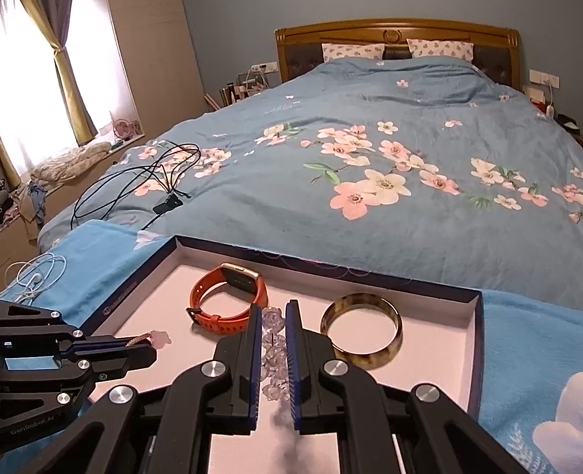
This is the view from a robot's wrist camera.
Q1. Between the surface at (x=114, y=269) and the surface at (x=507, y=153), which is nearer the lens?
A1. the surface at (x=114, y=269)

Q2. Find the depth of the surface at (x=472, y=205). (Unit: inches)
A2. about 17.4 inches

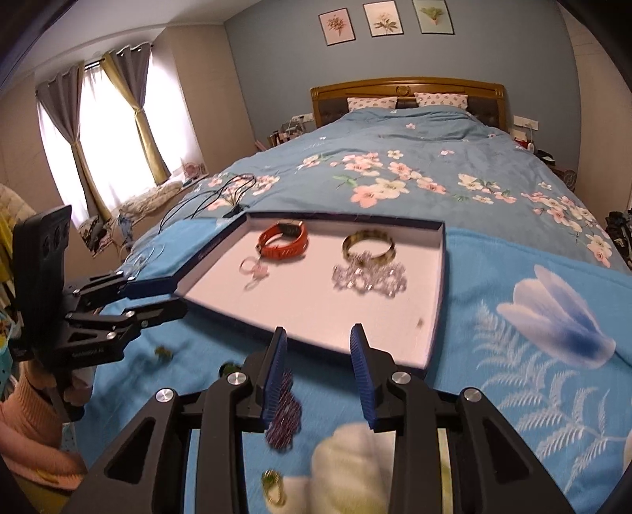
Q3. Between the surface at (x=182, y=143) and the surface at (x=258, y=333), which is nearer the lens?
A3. the surface at (x=258, y=333)

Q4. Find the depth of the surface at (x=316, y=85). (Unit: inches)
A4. about 73.9 inches

